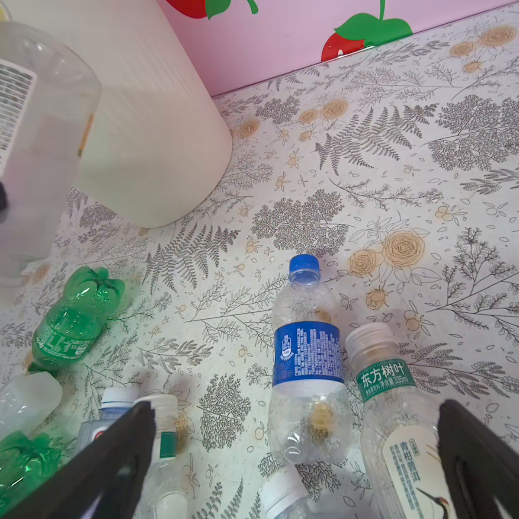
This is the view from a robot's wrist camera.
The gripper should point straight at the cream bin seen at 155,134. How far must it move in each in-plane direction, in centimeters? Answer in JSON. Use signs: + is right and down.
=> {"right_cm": -16.4, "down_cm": -4.9}
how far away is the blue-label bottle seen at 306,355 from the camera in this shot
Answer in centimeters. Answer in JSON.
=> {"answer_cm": 22.0}
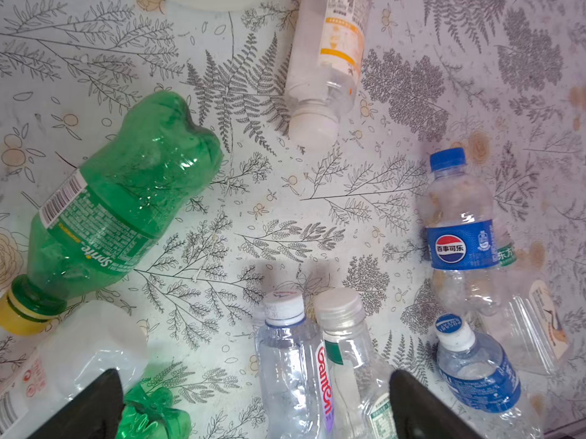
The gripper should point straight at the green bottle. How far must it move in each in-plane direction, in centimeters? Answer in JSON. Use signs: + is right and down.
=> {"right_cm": -7.4, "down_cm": -2.8}
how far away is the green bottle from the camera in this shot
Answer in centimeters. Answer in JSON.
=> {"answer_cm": 14.9}
